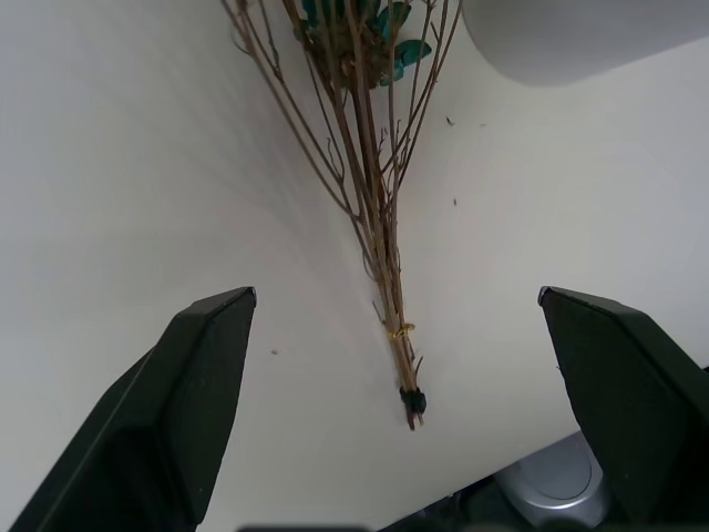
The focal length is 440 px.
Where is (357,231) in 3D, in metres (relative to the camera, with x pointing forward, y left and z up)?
(0.181, -0.001, 0.015)

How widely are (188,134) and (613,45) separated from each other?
153mm

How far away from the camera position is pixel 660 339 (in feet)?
0.23

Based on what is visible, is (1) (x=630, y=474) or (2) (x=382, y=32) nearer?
(1) (x=630, y=474)

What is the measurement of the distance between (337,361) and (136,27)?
15.8 cm

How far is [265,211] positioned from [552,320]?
12.2 cm

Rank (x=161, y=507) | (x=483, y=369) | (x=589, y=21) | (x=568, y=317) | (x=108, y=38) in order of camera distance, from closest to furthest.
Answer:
1. (x=161, y=507)
2. (x=568, y=317)
3. (x=589, y=21)
4. (x=108, y=38)
5. (x=483, y=369)

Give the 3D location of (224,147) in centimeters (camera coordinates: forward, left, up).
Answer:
(17.6, 5.2, 4.8)

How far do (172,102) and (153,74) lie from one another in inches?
0.47

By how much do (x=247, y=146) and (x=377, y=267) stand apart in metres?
0.07

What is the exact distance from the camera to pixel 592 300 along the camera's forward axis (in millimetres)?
87

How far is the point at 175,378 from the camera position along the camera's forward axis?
0.216ft

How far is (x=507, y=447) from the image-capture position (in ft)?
0.72

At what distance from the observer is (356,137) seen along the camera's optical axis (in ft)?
0.56

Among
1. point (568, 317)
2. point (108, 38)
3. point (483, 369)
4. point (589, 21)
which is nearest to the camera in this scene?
point (568, 317)

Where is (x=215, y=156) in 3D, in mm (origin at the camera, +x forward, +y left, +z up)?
(177, 56, 45)

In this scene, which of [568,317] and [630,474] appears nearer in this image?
[630,474]

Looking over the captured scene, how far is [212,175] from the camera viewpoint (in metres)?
0.18

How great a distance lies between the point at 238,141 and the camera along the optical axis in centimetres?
17.6

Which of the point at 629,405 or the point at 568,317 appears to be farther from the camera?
the point at 568,317

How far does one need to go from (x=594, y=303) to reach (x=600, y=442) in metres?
0.03

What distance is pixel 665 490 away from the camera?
0.211 feet

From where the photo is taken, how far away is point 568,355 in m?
0.09
